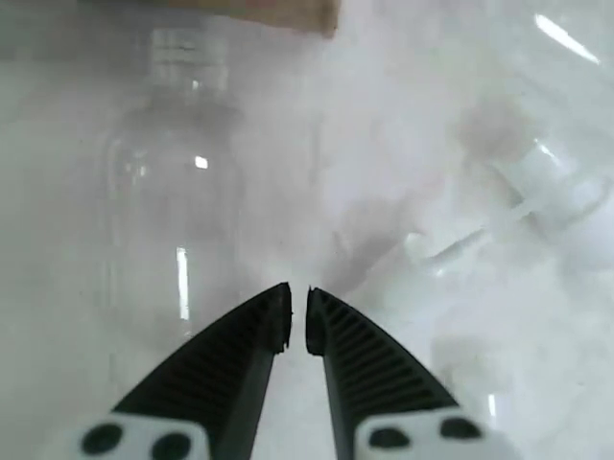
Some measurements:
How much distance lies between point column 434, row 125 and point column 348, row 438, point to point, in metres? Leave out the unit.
0.086
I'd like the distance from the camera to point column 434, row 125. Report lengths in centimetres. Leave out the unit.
12.3
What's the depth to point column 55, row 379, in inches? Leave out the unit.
6.3
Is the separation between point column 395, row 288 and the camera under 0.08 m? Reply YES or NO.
NO
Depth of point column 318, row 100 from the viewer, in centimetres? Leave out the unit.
12.2
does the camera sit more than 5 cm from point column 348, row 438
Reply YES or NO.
YES
